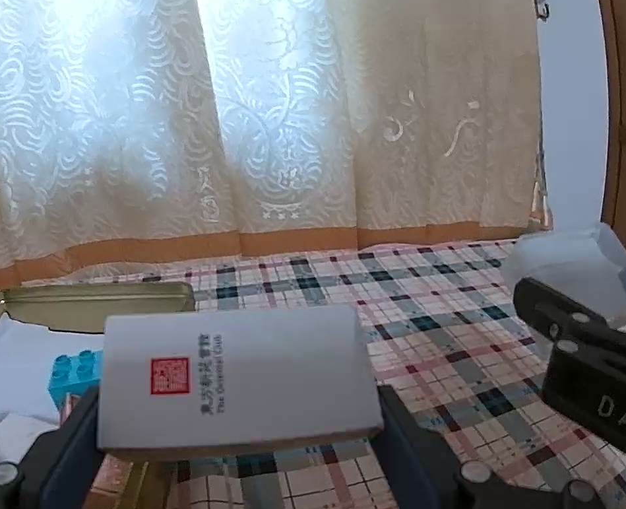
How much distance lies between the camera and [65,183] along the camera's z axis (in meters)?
0.404

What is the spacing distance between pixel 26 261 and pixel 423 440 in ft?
1.590

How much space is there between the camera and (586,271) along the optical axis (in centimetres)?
16.5

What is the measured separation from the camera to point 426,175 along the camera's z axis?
1.668 ft

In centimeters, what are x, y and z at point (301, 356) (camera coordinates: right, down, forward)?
(-0.3, 2.8, 10.9)

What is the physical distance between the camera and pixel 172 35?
0.351 metres

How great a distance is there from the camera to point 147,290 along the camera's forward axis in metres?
0.299

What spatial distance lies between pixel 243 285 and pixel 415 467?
1.153 feet

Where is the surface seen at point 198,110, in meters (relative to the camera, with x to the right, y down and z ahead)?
(-0.115, -0.154, 0.395)

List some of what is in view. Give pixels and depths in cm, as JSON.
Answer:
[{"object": "teal brick", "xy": [71, 371], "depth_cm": 19.6}, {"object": "white carton", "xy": [238, 376], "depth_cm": 10.3}, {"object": "open gold tin", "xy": [93, 300], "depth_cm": 29.8}]

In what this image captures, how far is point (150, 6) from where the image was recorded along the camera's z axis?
335 millimetres

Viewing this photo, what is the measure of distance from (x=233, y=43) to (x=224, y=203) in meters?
0.184

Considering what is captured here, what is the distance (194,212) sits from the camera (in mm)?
447

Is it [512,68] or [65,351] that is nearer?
[65,351]

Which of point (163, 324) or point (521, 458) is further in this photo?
point (521, 458)

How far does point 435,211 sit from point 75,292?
1.461 ft

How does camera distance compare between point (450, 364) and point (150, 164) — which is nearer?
point (450, 364)

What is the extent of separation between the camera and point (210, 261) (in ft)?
1.530
